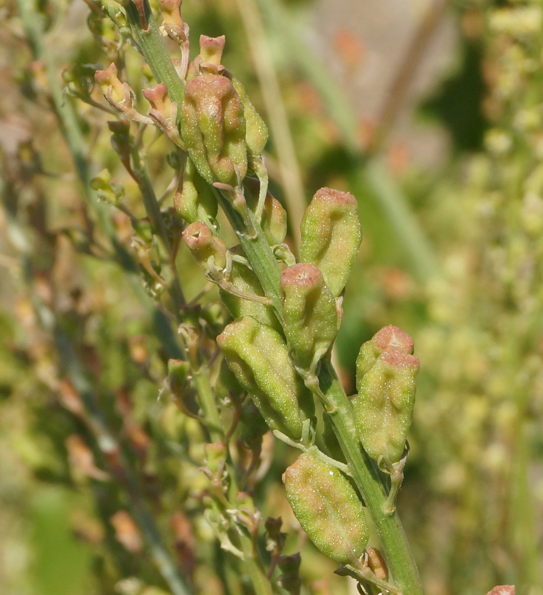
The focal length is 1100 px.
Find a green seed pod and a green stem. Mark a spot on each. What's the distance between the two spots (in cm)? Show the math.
Green seed pod: pixel (385, 393), depth ≈ 9.8 cm
Green stem: pixel (326, 377), depth ≈ 10.0 cm
Offset in the image plane ≈ 0.5 cm
Depth offset = 10.0 − 9.8 = 0.2 cm
Straight-line distance = √(offset in the image plane² + depth offset²) = √(0.5² + 0.2²) = 0.5 cm
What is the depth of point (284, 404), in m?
0.10
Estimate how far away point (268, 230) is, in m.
0.10
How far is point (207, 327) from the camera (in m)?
0.11
